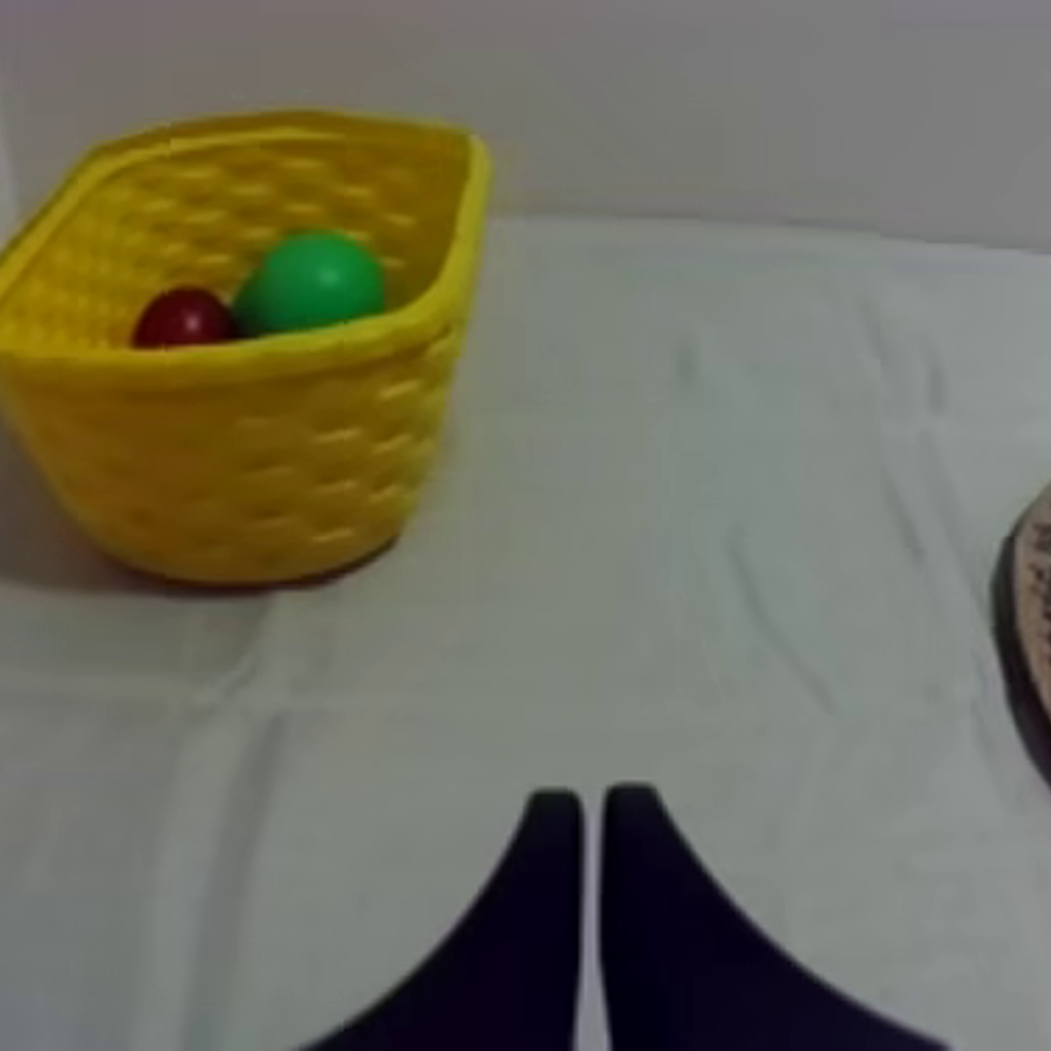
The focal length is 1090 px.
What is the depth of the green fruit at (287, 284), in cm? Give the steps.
Real size ≈ 6.5 cm
Opposite edges: (235, 295), (381, 266)
Apparent size = √((381 − 235)² + (295 − 266)²) = 149 px
Distance from the camera = focal length × real size ÷ apparent size = 1090 × 6.5 ÷ 149 = 47.6 cm
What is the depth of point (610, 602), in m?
0.38
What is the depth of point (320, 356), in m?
0.30
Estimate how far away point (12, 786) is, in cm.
30.1
